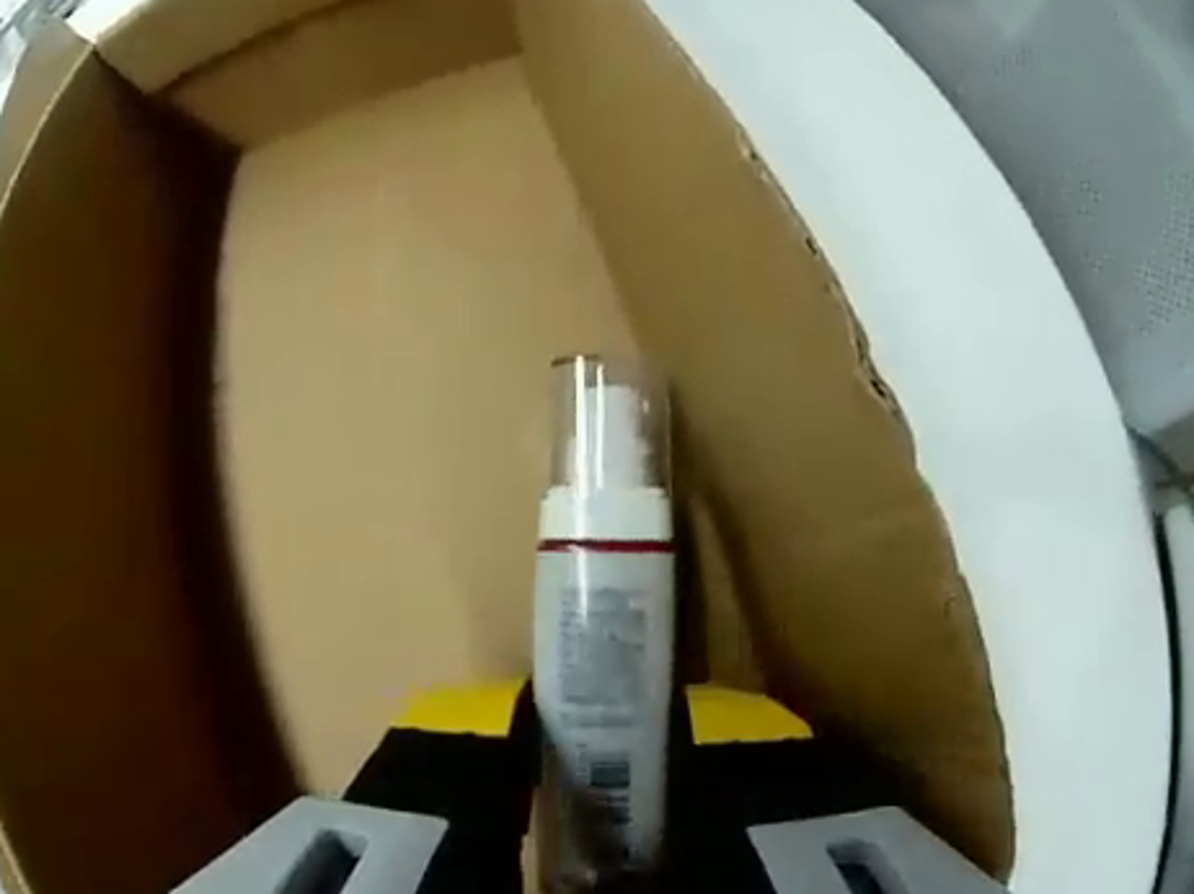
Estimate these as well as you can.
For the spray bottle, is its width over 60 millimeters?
no
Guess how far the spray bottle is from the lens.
About 95 millimeters.
